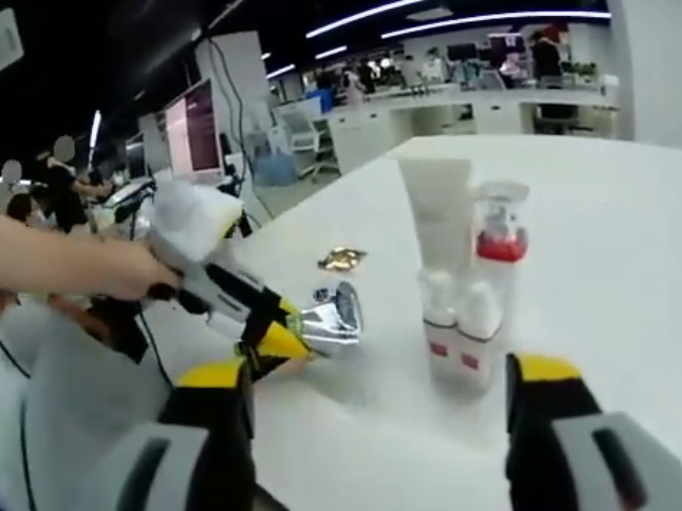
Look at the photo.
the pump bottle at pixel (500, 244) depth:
19 centimetres
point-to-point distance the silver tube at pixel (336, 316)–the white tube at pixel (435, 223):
13 centimetres
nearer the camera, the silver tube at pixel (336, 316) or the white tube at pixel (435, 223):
The white tube
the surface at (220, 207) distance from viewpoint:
24 centimetres
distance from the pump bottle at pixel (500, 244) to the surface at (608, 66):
575 centimetres
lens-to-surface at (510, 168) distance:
64 centimetres
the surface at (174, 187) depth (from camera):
22 centimetres
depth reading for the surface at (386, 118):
251 centimetres
